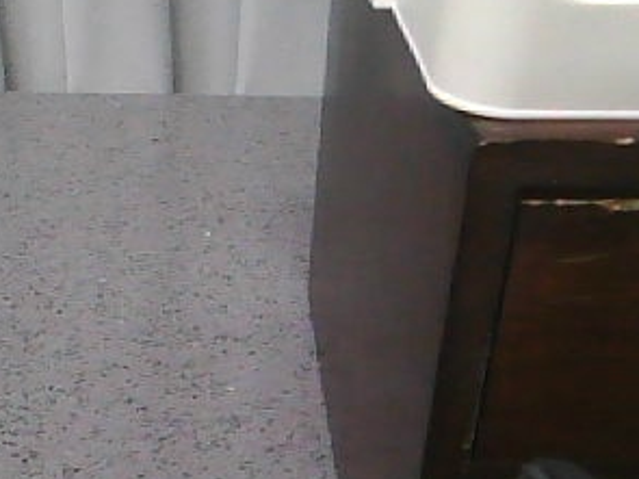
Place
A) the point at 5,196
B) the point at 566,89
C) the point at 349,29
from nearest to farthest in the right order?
the point at 566,89 < the point at 349,29 < the point at 5,196

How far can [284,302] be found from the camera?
0.552m

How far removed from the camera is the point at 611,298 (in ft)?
0.867

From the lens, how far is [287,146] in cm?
70.7

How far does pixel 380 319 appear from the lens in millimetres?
351

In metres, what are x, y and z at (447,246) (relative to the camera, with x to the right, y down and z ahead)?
(0.030, 0.002, 0.262)

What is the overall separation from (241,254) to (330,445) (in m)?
0.157

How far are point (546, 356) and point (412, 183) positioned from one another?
60mm

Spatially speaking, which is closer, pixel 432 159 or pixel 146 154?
pixel 432 159

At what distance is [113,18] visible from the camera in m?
0.721

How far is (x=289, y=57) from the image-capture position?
75.6cm

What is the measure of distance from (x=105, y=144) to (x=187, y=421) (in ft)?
0.917

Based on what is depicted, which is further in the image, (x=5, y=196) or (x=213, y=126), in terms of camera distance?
(x=213, y=126)

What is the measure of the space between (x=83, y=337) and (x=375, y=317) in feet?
0.683

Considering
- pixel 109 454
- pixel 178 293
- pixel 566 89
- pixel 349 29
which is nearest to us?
pixel 566 89

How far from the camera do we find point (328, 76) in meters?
0.484

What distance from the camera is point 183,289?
55.7 cm

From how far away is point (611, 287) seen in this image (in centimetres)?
26.3

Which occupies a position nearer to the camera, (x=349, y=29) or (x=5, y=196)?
(x=349, y=29)

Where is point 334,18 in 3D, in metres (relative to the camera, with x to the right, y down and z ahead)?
(0.006, -0.095, 0.459)

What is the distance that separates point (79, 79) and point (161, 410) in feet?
1.138

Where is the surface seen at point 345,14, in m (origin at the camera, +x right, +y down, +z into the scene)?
(0.010, -0.090, 0.430)

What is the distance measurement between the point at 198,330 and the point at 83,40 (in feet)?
0.959
